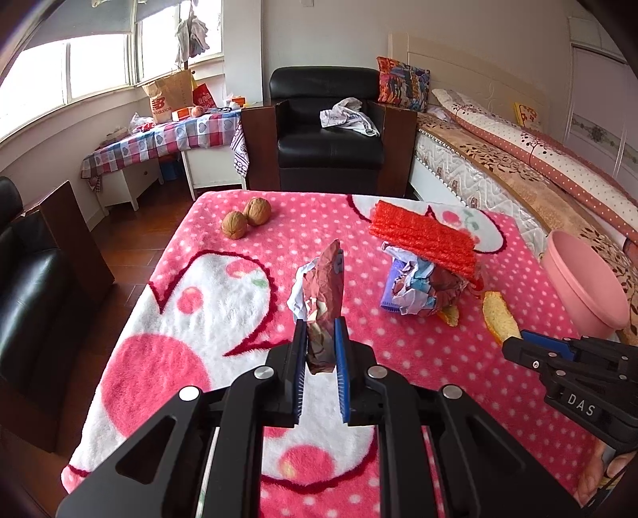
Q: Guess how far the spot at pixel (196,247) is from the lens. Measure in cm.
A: The camera is 26.1 cm from the spot at pixel (196,247).
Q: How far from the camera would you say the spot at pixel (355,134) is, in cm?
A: 117.0 cm, roughly.
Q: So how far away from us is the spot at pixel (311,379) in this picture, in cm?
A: About 16.4 cm from the camera.
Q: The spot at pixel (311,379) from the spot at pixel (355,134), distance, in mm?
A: Approximately 1280 mm.
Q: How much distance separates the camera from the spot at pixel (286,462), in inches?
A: Close to 4.6 in.
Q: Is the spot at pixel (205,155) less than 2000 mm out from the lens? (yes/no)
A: yes
